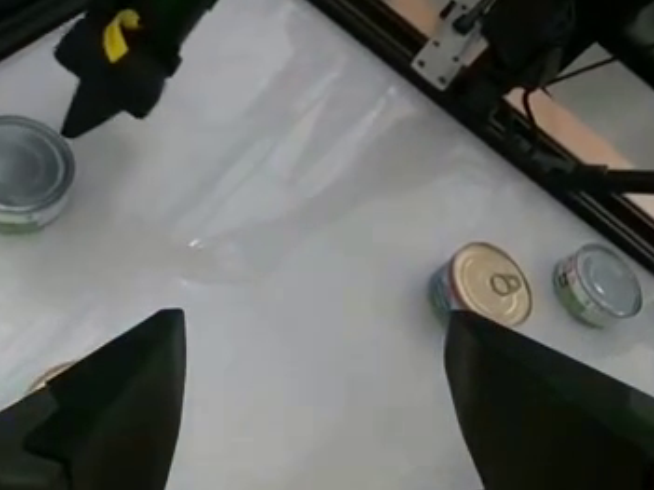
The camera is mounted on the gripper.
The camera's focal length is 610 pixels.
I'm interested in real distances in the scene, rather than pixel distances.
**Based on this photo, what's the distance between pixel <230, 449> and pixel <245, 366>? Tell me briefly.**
Approximately 64 millimetres.

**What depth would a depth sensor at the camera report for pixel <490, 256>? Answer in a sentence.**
The depth is 587 millimetres.

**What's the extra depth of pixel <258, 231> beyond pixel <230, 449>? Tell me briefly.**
by 99 millimetres

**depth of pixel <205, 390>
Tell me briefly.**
About 439 millimetres.

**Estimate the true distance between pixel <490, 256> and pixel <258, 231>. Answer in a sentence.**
They're about 223 millimetres apart.

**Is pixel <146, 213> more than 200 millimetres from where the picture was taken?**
yes

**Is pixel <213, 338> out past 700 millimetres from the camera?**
no

